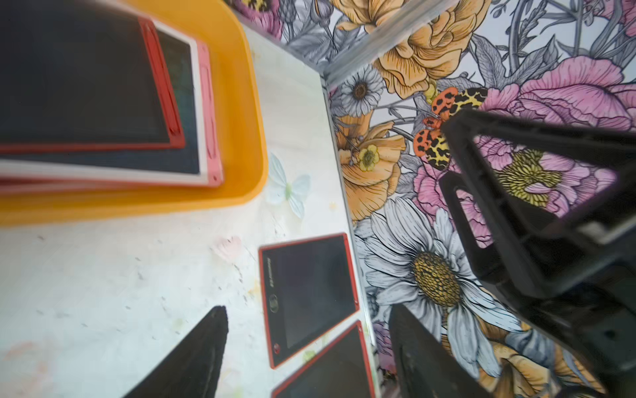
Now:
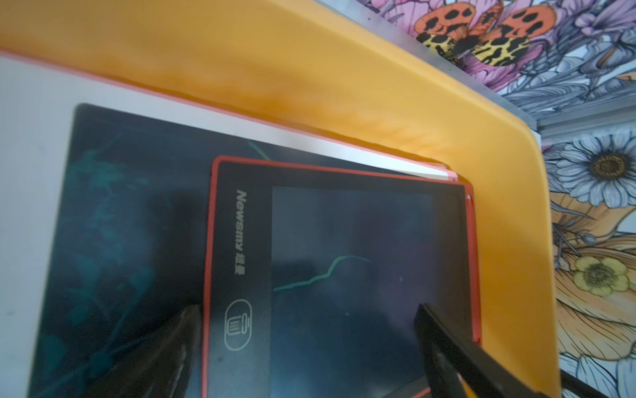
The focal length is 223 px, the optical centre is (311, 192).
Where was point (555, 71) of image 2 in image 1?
[299, 19]
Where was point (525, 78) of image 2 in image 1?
[287, 25]
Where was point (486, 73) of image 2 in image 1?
[260, 19]
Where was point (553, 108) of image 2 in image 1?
[325, 58]
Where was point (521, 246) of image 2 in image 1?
[243, 77]
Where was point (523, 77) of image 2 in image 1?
[285, 24]
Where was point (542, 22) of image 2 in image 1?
out of view
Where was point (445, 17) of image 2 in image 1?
out of view
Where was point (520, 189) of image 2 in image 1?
[237, 45]
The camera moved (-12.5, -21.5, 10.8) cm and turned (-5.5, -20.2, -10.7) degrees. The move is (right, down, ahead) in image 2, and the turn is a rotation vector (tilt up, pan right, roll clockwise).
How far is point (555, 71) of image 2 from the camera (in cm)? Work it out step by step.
Match in image 1: (299, 19)
Lens distortion: small, but non-square pixels can throw off triangulation
Depth by eye ≈ 29.6 cm
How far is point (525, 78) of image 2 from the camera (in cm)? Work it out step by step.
Match in image 1: (287, 25)
Lens distortion: small, but non-square pixels can throw off triangulation
Depth by eye ≈ 31.1 cm
